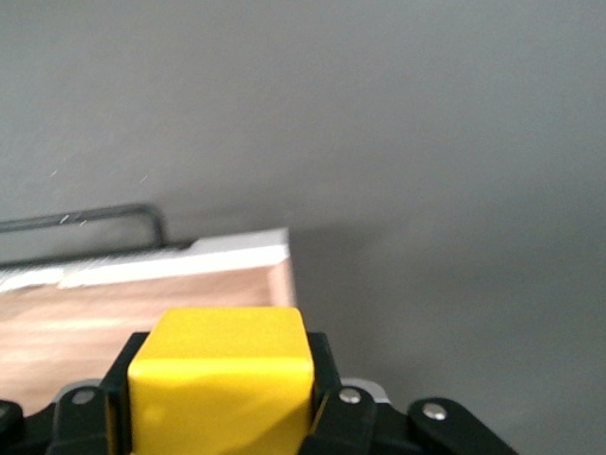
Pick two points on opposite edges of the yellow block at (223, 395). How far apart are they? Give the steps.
Actual span ≈ 4.7 cm
Endpoints: (131, 395), (309, 395)
Apparent span = 309 - 131 = 178 px
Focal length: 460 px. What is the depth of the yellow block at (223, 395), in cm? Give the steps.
Depth = focal length · actual span / apparent span = 460 · 4.7 / 178 = 12.1 cm
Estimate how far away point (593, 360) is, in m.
0.45
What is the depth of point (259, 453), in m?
0.12
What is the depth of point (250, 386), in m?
0.12
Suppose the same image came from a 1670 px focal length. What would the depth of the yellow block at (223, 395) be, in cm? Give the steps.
Depth = focal length · actual span / apparent span = 1670 · 4.7 / 178 = 44.1 cm
